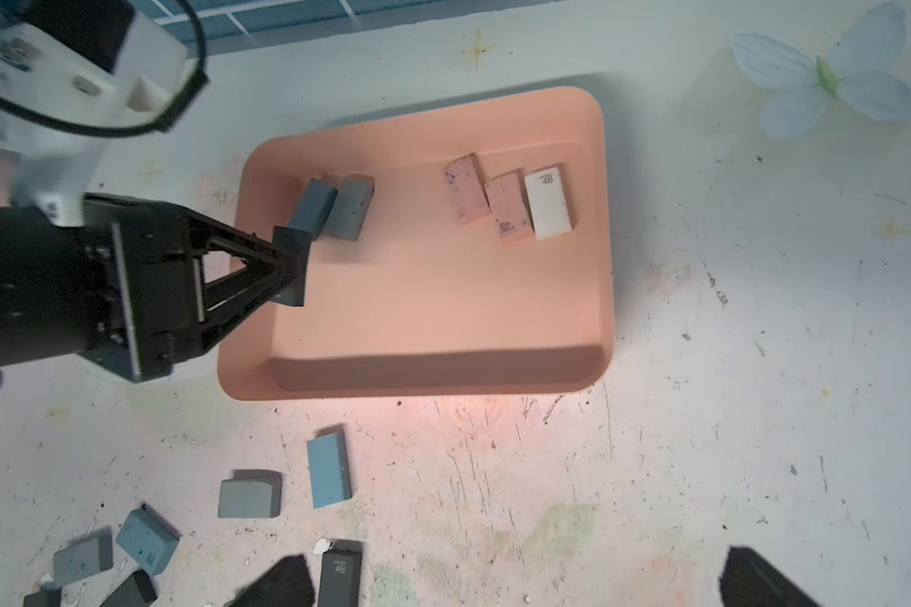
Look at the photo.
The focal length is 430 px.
For alignment with the storage box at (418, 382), would you move the gripper left or right? left
How far in front of the tool tip does the loose erasers sit along the gripper's pointing direction, ignoring sideways offset (cm)? 16.4
On which side, left or right, of the fingers is the loose erasers? left
